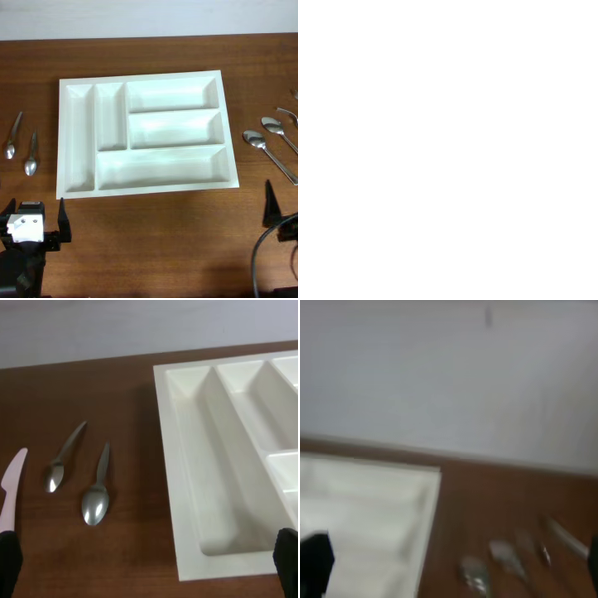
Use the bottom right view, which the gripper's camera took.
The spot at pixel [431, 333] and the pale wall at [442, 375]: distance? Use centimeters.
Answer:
9.0
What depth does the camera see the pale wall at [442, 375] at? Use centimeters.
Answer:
60.7
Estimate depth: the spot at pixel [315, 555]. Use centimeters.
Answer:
8.6
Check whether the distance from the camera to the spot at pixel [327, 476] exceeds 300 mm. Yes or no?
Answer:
Yes.
